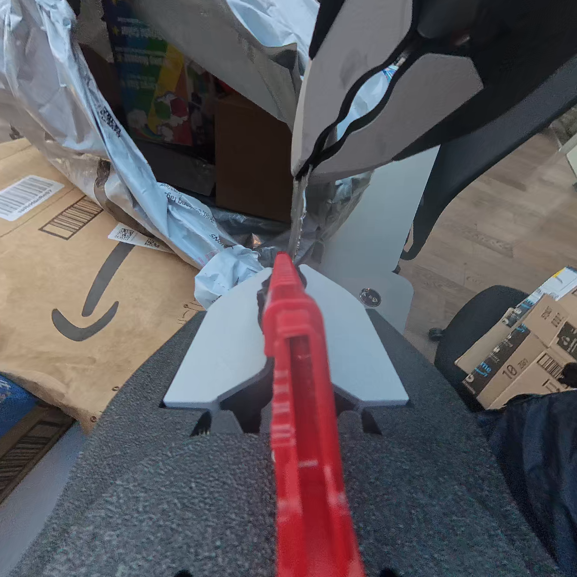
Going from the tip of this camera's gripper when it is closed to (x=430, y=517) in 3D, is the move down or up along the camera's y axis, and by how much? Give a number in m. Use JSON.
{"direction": "down", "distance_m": 0.049}

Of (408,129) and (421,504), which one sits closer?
(421,504)

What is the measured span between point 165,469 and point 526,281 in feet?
7.112

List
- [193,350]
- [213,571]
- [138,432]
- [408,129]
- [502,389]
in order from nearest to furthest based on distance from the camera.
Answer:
[213,571] < [138,432] < [193,350] < [408,129] < [502,389]

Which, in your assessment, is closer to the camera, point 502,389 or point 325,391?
point 325,391

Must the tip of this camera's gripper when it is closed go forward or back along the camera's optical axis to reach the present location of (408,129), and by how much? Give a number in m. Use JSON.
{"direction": "back", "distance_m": 0.031}

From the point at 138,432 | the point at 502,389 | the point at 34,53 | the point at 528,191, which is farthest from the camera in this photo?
the point at 528,191

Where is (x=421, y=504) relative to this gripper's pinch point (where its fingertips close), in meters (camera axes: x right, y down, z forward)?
(0.024, 0.048, -0.101)

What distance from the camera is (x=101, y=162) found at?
0.247m

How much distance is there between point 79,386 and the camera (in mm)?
178

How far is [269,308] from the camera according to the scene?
61 mm

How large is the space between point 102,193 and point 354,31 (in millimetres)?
259

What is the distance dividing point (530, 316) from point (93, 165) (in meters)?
0.932

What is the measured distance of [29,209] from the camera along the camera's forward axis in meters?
0.291

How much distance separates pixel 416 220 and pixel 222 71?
0.879m

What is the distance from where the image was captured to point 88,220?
296 millimetres

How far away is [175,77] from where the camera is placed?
0.277 metres

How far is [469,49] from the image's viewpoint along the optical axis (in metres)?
0.092

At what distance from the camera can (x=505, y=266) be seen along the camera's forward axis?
5.300 ft

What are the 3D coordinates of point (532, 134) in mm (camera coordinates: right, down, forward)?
(602, -381, 597)

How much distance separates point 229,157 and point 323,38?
0.219 metres

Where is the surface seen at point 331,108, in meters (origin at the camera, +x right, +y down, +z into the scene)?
(0.020, -0.086, 0.115)

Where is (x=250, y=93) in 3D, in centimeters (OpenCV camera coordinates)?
(-2.9, -14.7, 18.3)

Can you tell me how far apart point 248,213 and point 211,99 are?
0.162 meters

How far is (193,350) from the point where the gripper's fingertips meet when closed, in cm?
7.8

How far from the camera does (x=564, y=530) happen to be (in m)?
0.185

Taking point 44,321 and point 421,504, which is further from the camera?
point 44,321
